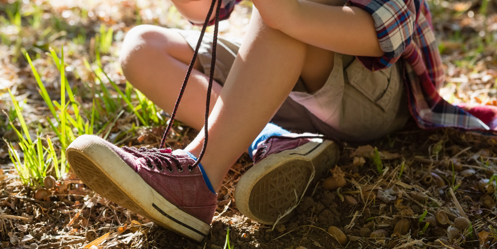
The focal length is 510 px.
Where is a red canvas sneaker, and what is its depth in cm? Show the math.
Position in the image: (146, 182)
Edges: (69, 147), (213, 212)
Size in pixels = √((213 - 69)² + (212 - 147)²) = 158 px
Physical size ≈ 19.6 cm
Depth = focal length · physical size / size in pixels = 510 · 19.6 / 158 = 63.3 cm
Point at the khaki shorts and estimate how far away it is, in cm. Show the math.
Position in the image: (335, 101)
Edges: (174, 29), (408, 117)
Size in pixels = √((408 - 174)² + (117 - 29)²) = 250 px
Physical size ≈ 39.4 cm
Depth = focal length · physical size / size in pixels = 510 · 39.4 / 250 = 80.4 cm
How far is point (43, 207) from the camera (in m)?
0.754
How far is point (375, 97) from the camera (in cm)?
78.9
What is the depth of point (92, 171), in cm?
60.4
